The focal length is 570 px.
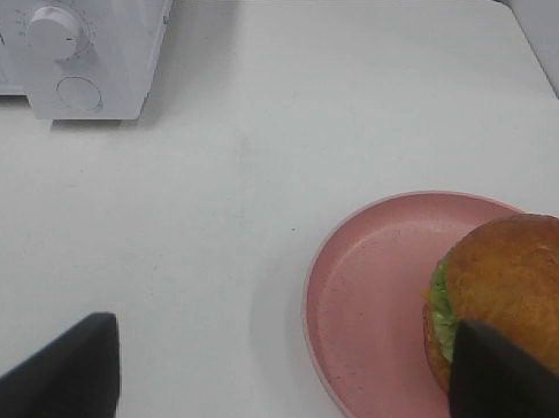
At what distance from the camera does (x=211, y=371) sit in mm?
372

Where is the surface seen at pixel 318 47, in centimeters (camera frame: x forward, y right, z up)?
(61.5, 4.1, 17.3)

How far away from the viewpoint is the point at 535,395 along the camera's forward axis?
89 millimetres

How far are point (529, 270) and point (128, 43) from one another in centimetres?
34.8

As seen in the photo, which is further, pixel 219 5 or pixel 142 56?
pixel 219 5

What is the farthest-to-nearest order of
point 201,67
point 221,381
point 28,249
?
point 201,67 > point 28,249 > point 221,381

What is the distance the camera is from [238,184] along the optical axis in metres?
0.48

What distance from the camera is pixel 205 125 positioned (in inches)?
20.95

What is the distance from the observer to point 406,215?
43.8 cm

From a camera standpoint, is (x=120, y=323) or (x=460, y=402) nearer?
(x=460, y=402)

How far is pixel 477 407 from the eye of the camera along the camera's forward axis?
0.353 feet

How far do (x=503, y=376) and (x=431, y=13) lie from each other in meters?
0.63

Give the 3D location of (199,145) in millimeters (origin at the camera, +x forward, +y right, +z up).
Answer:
(515, -71, 57)

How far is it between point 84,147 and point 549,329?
39.8cm

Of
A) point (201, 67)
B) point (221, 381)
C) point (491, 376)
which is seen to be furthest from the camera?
point (201, 67)

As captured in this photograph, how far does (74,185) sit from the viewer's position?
1.582 feet

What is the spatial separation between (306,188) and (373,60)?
19.9 centimetres

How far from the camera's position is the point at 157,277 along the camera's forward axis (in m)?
0.42

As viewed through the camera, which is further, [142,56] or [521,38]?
[521,38]

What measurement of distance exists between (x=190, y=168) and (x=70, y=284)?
0.455 ft

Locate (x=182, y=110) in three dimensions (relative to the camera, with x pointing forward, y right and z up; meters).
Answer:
(0.546, -0.092, 0.093)

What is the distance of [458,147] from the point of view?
20.11 inches

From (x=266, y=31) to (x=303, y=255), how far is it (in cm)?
31.0
